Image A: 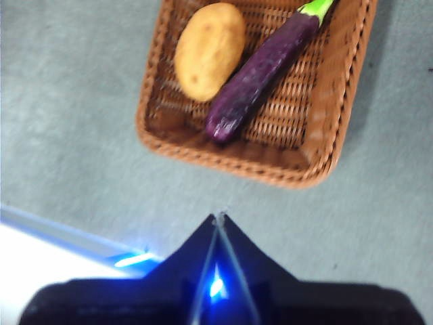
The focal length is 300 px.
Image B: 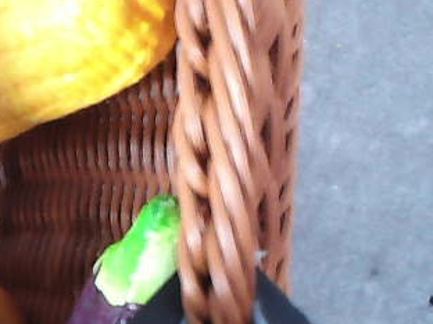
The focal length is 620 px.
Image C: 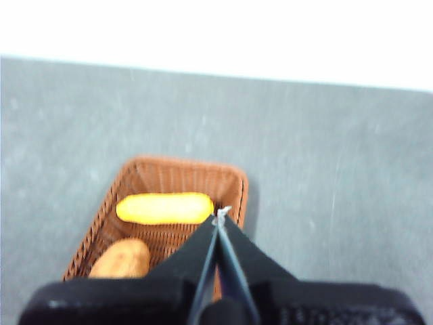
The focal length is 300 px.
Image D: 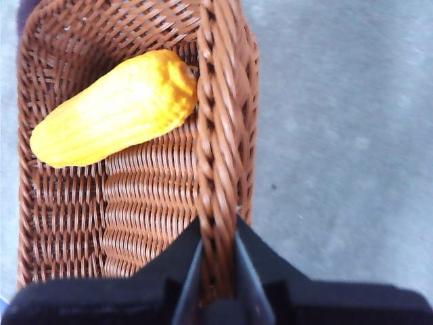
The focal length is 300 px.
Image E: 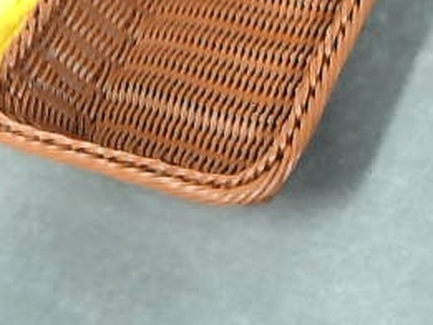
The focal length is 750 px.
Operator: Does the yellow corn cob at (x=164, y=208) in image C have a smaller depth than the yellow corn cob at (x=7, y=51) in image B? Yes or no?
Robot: No
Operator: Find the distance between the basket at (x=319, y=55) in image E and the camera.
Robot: 15 in
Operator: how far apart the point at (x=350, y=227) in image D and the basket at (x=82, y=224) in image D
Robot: 8 in
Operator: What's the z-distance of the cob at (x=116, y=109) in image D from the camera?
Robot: 6 in
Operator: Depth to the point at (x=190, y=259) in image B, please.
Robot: 4 in
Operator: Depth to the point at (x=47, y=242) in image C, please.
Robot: 17 in
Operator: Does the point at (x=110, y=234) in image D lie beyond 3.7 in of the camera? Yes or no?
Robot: Yes
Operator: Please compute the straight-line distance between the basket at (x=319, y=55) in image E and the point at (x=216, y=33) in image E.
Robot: 5 in
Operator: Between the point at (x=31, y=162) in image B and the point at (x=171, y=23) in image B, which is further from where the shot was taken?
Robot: The point at (x=31, y=162) in image B
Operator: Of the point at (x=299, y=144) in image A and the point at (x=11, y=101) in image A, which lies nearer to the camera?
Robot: The point at (x=299, y=144) in image A
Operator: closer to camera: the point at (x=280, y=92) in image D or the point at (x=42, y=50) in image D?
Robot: The point at (x=42, y=50) in image D
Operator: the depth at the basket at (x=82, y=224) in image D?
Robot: 9 in
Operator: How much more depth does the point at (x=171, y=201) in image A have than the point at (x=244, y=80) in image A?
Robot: 3 in
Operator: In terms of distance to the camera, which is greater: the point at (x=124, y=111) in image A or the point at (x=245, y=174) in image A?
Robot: The point at (x=124, y=111) in image A
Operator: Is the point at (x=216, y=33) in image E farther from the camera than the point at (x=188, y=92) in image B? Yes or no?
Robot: Yes
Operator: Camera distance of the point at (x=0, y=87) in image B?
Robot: 7 in
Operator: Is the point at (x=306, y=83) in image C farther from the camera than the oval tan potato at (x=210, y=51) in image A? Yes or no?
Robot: Yes
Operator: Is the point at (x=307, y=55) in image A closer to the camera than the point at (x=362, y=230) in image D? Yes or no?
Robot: No
